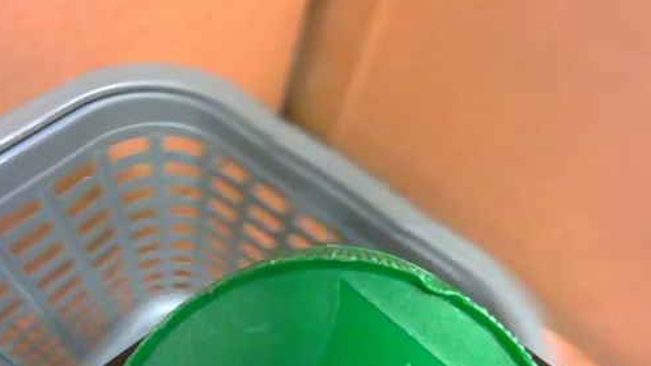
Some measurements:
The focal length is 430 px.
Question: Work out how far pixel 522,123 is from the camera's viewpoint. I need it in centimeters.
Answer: 46.0 centimeters or so.

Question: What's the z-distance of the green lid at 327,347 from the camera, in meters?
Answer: Approximately 0.056 meters.

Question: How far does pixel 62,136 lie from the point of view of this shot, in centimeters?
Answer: I'd say 23.1 centimeters.

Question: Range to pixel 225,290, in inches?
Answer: It's roughly 2.3 inches from the lens.

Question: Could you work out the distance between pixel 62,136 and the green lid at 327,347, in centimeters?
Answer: I'd say 23.1 centimeters.

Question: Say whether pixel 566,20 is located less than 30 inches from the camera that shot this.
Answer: Yes.

